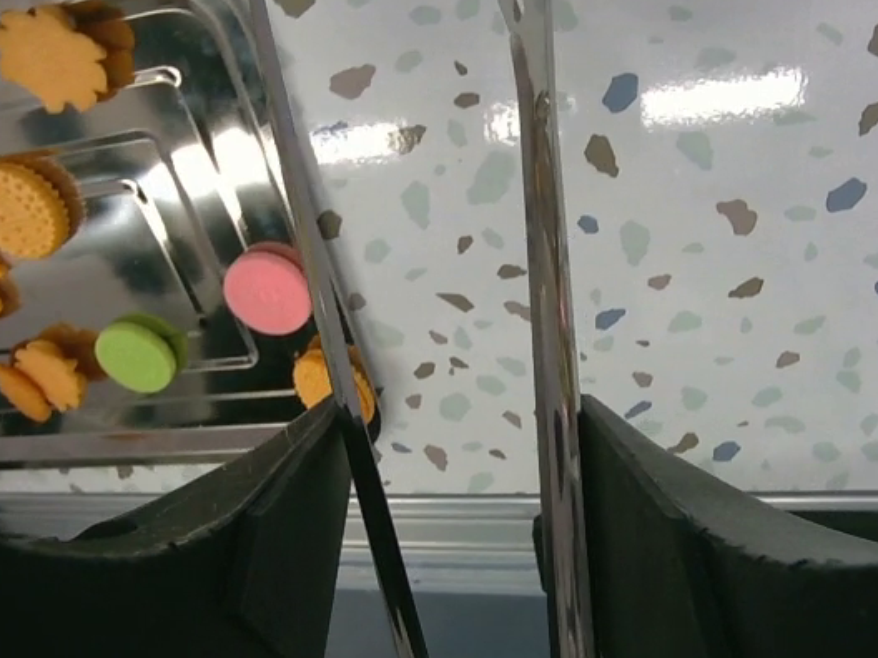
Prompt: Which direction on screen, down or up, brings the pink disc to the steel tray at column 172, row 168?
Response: up

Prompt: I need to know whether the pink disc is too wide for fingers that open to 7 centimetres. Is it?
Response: nope

